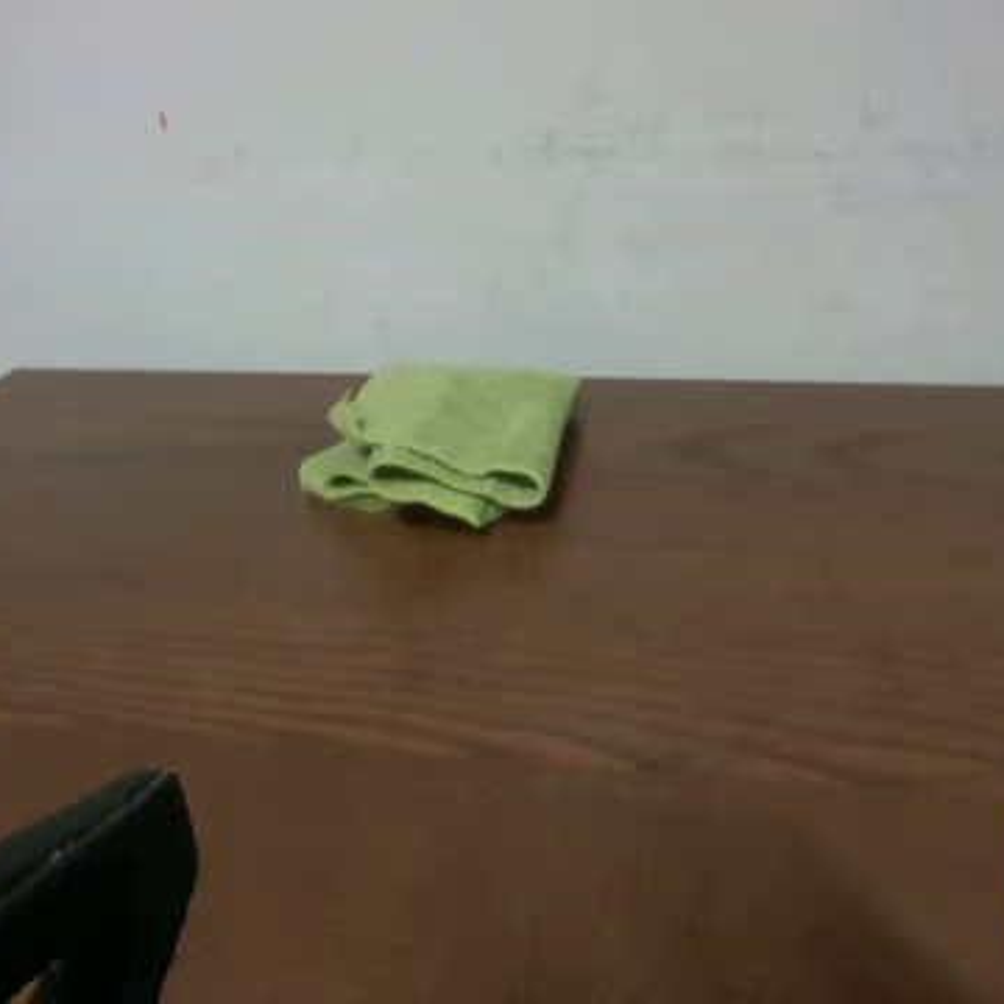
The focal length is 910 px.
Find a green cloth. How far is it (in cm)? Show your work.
Position in the image: (453, 430)
Endpoints: (331, 422), (555, 456)
Size in pixels = √((555 − 331)² + (456 − 422)²) = 227 px
Physical size ≈ 12.5 cm
Depth = focal length × physical size ÷ size in pixels = 910 × 12.5 ÷ 227 = 50.1 cm
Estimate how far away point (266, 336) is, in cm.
69.2
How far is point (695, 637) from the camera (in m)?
0.386
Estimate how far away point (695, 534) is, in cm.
45.6
